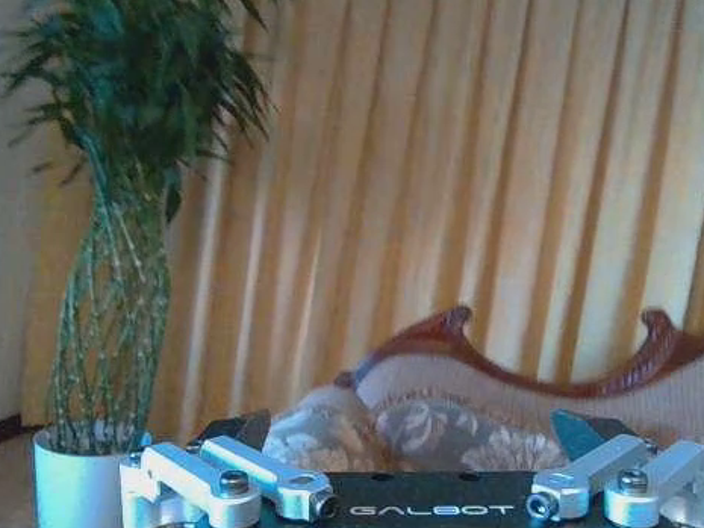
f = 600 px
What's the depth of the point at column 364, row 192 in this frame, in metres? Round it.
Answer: 2.3
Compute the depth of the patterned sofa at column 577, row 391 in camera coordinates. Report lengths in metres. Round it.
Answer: 1.7
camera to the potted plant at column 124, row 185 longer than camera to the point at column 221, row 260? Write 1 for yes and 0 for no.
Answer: 0
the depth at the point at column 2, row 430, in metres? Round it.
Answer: 2.5
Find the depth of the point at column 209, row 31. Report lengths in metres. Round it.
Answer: 1.8
